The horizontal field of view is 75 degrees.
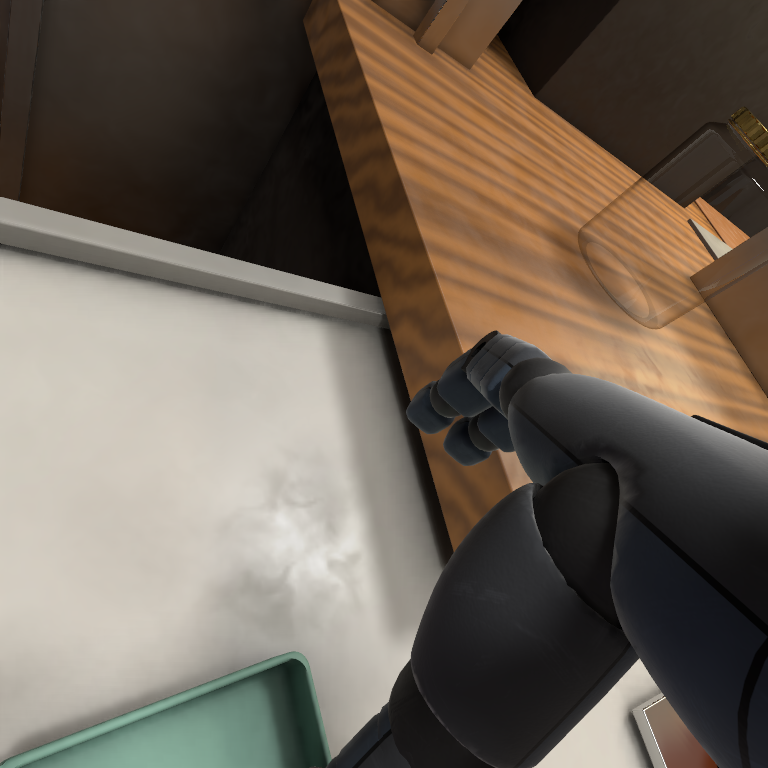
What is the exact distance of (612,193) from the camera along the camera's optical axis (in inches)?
38.28

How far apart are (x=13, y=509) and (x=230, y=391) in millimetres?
146

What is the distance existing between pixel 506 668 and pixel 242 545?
0.903 feet

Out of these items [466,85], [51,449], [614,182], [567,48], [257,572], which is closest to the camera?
[51,449]

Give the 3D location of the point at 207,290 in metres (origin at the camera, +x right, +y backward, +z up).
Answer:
(-0.141, -0.399, 0.074)

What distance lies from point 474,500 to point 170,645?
8.22 inches

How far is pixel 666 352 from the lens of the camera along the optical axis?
26.53 inches

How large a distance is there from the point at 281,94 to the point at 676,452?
0.871 metres

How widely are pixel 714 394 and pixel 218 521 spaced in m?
0.694

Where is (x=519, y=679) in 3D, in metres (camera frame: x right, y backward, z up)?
(0.018, -0.067, -0.039)

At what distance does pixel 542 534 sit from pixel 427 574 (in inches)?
13.38

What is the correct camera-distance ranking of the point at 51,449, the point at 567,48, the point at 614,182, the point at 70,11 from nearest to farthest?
the point at 51,449 < the point at 70,11 < the point at 567,48 < the point at 614,182

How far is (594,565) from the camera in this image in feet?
0.209

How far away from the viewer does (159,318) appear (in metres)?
0.361

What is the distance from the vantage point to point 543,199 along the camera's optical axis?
0.696 m

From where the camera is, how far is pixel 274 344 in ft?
1.352

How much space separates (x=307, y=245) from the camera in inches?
28.39

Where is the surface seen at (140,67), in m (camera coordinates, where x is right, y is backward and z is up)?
(-0.340, -0.700, 0.442)

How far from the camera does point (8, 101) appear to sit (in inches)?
25.95

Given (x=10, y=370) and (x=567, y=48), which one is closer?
(x=10, y=370)

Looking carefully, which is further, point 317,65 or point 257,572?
point 317,65

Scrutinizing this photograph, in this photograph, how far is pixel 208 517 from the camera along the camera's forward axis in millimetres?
310
